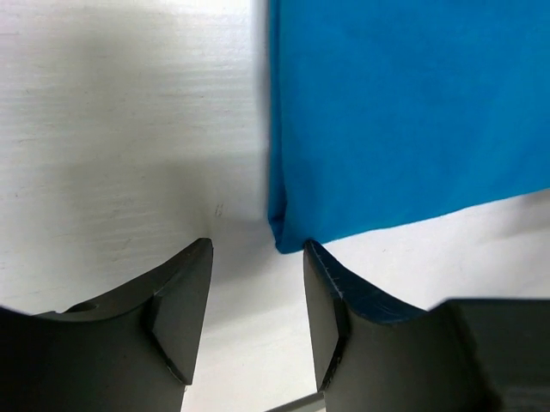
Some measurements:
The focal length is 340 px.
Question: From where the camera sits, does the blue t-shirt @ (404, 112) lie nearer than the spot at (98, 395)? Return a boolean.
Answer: false

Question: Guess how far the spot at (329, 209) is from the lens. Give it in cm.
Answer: 16.3 cm

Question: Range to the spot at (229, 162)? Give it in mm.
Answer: 134 mm

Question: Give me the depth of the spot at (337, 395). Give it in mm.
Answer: 77 mm

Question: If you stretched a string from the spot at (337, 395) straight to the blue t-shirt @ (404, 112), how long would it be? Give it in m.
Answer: 0.121 m

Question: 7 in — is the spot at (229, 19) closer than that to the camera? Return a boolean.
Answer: true

